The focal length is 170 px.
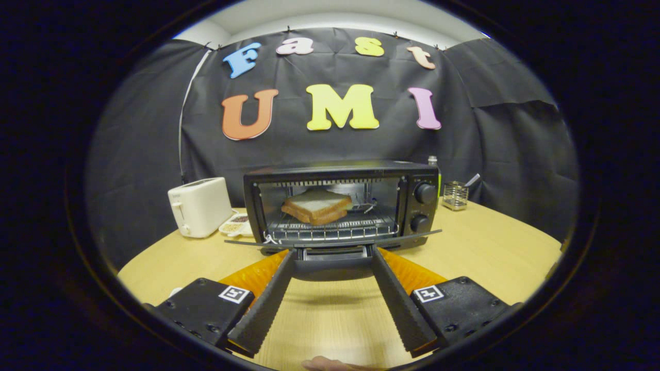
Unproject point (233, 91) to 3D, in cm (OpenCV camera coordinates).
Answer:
(-55.7, -63.9, 64.6)

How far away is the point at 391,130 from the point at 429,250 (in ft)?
2.151

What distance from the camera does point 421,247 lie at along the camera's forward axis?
0.309m

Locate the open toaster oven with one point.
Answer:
(340,206)

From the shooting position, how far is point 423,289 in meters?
0.067

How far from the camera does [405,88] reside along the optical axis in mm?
715

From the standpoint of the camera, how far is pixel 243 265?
0.272 m

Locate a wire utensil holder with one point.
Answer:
(456, 195)

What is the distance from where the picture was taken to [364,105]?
72.6 centimetres

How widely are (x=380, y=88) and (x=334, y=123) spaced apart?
36.7 cm

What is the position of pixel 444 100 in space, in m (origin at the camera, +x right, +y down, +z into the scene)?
(0.678, -0.648, 0.714)

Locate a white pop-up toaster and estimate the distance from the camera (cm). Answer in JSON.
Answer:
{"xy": [200, 206], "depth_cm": 34.1}

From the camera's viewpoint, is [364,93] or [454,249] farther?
[364,93]

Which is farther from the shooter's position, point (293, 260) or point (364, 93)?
point (364, 93)

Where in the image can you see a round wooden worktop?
(479, 242)

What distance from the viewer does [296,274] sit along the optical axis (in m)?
0.137

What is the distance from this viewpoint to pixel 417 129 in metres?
0.730

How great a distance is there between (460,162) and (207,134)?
1.410 m

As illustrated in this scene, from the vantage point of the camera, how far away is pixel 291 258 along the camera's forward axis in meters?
0.134

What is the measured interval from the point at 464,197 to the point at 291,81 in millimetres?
990

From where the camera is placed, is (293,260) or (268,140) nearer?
(293,260)
